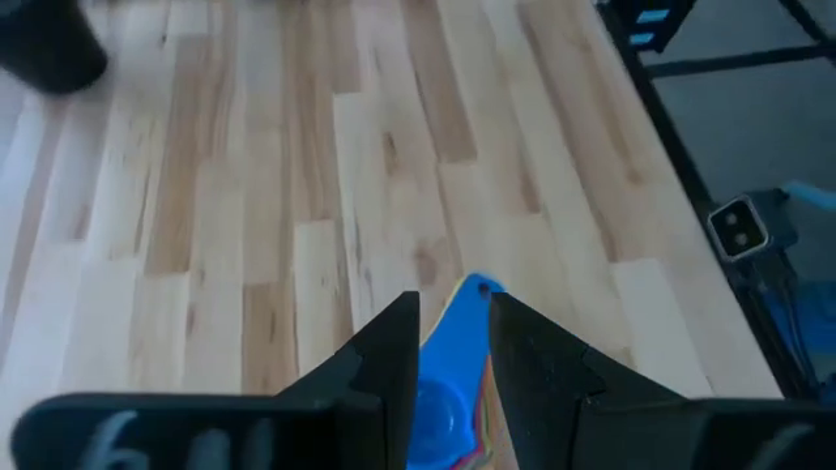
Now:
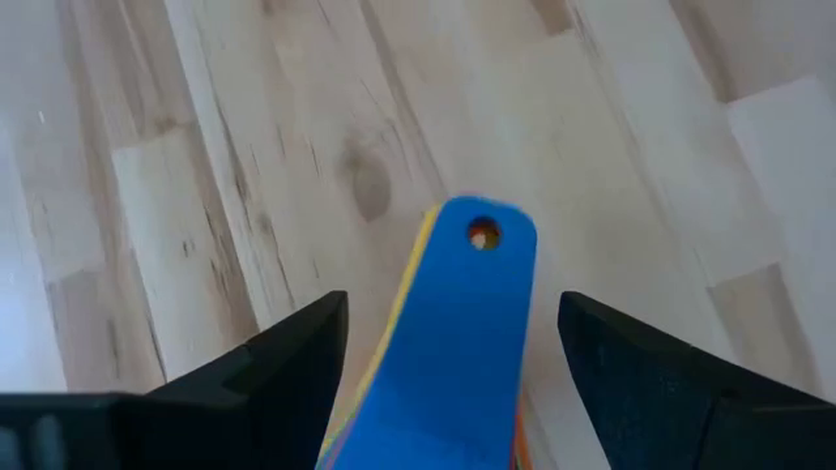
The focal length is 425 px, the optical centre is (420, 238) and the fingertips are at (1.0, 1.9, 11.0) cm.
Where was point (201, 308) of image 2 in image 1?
[324, 314]
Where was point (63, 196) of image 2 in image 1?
[263, 243]
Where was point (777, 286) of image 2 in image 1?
[628, 356]
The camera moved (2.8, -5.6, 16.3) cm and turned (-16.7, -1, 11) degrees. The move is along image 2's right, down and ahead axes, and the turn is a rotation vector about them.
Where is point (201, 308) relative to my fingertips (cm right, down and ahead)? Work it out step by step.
Match in image 1: (324, 314)
Lens distortion: small
Corrected for the turn = (324, 314) rotated by (16.7, 1, -11) degrees = (337, 206)
Disparity in x = 337 − 201 = 136 px
Pixels from centre = 337 − 420 = -83 px
Depth = (focal length × move right − pixels from centre × move ahead) ÷ disparity = (425 × 2.8 − (-83) × 16.3) ÷ 136 = (1190 − (-1352.9)) ÷ 136 = 2542.9 ÷ 136 = 18.7 cm
Right of the camera = (x − centre x) × depth ÷ focal length = (201 − 420) × 18.7 ÷ 425 = -9.6 cm
Down from the camera = (y − centre y) × depth ÷ focal length = (308 − 238) × 18.7 ÷ 425 = 3.1 cm
Offset = (right, down, depth) − fingertips = (-9.6, 3.1, 18.7) − (1.0, 1.9, 11.0) = (-10.6, 1.2, 7.7) cm
Between the fingers? no
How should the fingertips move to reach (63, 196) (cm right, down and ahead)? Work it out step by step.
Match in image 1: (263, 243)
Lens distortion: small
Corrected for the turn = (263, 243) rotated by (16.7, 1, -11) degrees = (259, 148)
Disparity in x = 259 − 63 = 196 px
Pixels from centre = 259 − 420 = -161 px
Depth = (focal length × move right − pixels from centre × move ahead) ÷ disparity = (425 × 2.8 − (-161) × 16.3) ÷ 196 = (1190 − (-2624.3)) ÷ 196 = 3814.3 ÷ 196 = 19.5 cm
Right of the camera ≈ -16.7 cm
Down from the camera ≈ -1.9 cm
Offset = (right, down, depth) − fingertips = (-16.7, -1.9, 19.5) − (1.0, 1.9, 11.0) = (-17.7, -3.8, 8.5) cm
Between the fingers? no
